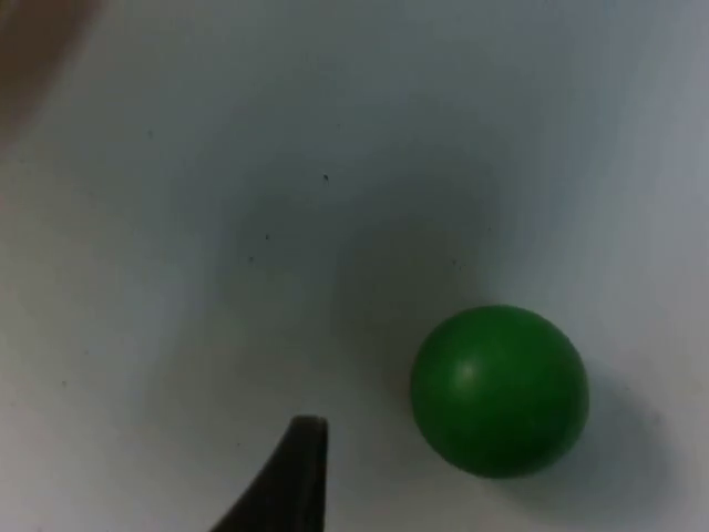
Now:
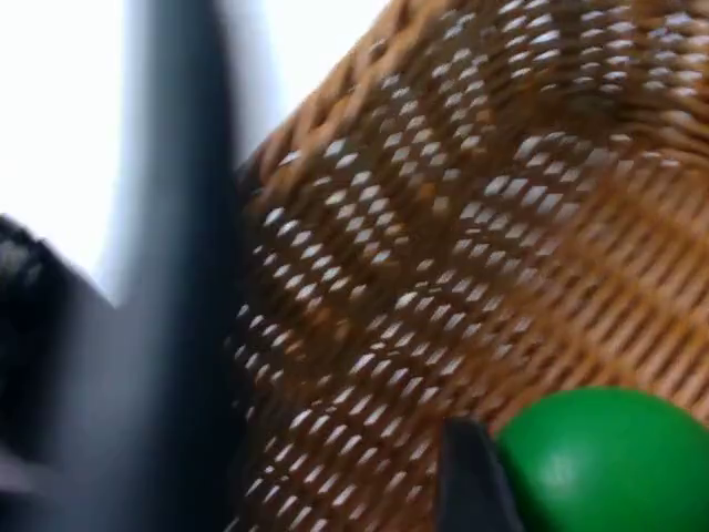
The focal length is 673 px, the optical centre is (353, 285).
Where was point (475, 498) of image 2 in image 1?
on the gripper
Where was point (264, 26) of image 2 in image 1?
out of view
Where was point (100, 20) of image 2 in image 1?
out of view
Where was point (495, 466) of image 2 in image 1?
on the gripper
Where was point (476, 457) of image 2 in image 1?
on the gripper
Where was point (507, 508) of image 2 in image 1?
on the gripper
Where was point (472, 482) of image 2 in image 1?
on the gripper
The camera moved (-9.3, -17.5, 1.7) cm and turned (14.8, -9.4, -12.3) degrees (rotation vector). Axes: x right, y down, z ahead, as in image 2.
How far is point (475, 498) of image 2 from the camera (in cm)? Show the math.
Same point in image 1: it moves with the camera, so can't triangulate
Depth ≈ 8.9 cm
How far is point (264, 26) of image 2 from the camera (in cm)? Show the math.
Same point in image 1: out of view, so can't triangulate
Depth ≈ 34.3 cm
